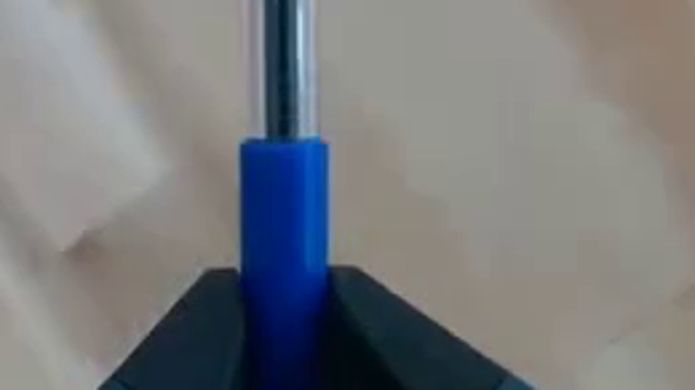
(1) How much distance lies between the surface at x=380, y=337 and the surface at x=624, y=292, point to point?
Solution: Taking depth into account, the surface at x=380, y=337 and the surface at x=624, y=292 are 0.13 meters apart.
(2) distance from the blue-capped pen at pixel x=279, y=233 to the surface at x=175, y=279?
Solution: The blue-capped pen at pixel x=279, y=233 and the surface at x=175, y=279 are 0.11 meters apart.
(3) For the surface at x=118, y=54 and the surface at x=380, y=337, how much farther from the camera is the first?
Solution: The surface at x=118, y=54 is farther from the camera than the surface at x=380, y=337 by 0.11 meters.
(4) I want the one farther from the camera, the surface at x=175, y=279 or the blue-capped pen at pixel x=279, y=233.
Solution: In this photo, of the surface at x=175, y=279 and the blue-capped pen at pixel x=279, y=233, the more distant one is the surface at x=175, y=279.
